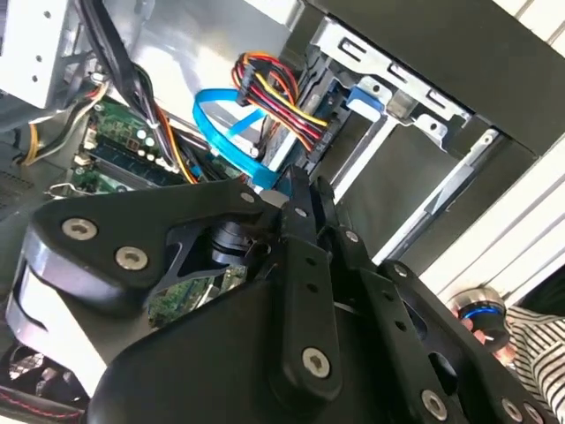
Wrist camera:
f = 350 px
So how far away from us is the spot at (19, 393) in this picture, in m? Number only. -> 0.297
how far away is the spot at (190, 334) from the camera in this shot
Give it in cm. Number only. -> 6.8
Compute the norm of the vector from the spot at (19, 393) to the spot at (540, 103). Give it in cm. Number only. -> 42.2
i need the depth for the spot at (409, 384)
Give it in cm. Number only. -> 7.1
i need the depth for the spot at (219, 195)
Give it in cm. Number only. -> 11.0
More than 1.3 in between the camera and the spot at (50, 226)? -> yes
